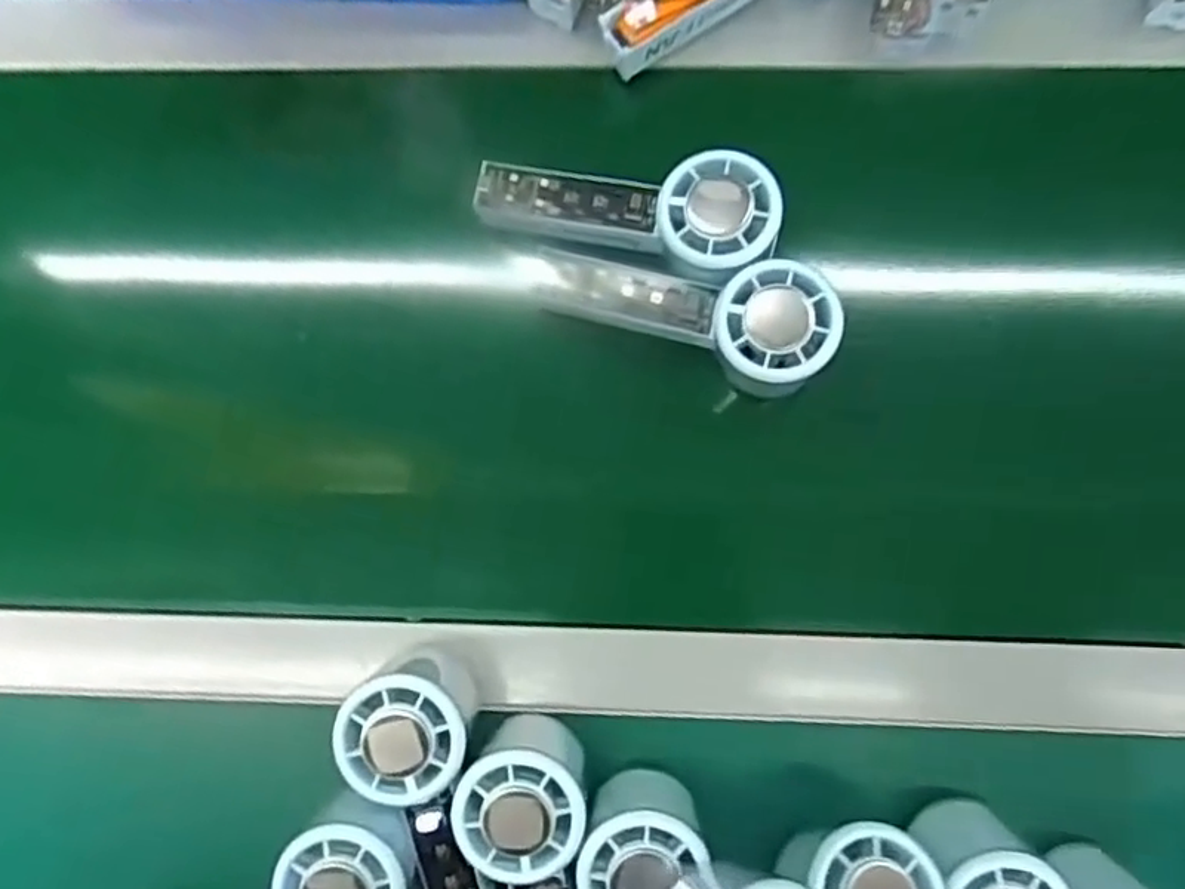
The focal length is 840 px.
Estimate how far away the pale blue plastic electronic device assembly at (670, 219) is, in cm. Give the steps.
Opposite edges: (476, 213), (783, 213)
Actual size ≈ 15.3 cm
Apparent size = 783 - 476 = 307 px
Distance = focal length · actual size / apparent size = 840 · 15.3 / 307 = 41.9 cm
